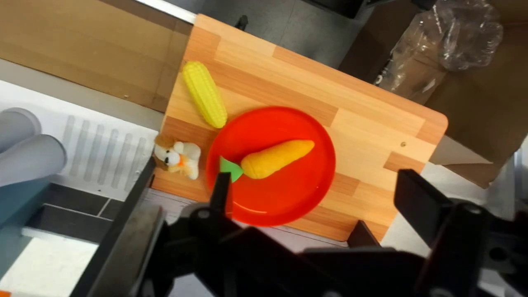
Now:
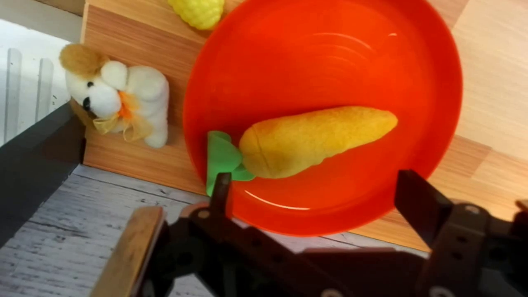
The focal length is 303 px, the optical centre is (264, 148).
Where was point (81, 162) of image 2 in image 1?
[150, 187]
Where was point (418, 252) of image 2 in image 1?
[329, 239]
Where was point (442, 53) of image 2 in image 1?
[324, 137]
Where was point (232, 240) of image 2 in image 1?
on the gripper
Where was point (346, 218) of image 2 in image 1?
[286, 216]
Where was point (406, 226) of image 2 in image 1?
[321, 223]
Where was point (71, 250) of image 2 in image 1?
hidden
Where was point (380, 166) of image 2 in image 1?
[303, 189]
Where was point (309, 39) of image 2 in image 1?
[265, 130]
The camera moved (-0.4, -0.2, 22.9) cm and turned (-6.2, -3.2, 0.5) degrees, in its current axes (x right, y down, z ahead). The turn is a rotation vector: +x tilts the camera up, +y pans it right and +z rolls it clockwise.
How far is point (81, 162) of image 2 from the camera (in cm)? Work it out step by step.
Match in image 1: (150, 187)
Lens distortion: small
With the camera's turn undone = (150, 187) rotated by (6.2, 3.2, -0.5) degrees = (170, 154)
Shift in x = 170 - 81 = 89 px
Pixels from centre = 170 - 264 = -94 px
Depth = (focal length · move right - pixels from centre · move ahead) / shift = (303 · (-0.4) - (-94) · 22.9) / 89 = (-121.2 - (-2152.6)) / 89 = 2031.4 / 89 = 22.8 cm
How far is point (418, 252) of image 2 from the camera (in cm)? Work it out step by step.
Match in image 1: (329, 239)
Lens distortion: small
With the camera's turn undone = (329, 239) rotated by (6.2, 3.2, -0.5) degrees = (346, 205)
Shift in x = 346 - 418 = -72 px
Pixels from centre = 346 - 264 = 82 px
Depth = (focal length · move right - pixels from centre · move ahead) / shift = (303 · (-0.4) - 82 · 22.9) / (-72) = (-121.2 - 1877.8) / (-72) = -1999 / (-72) = 27.8 cm
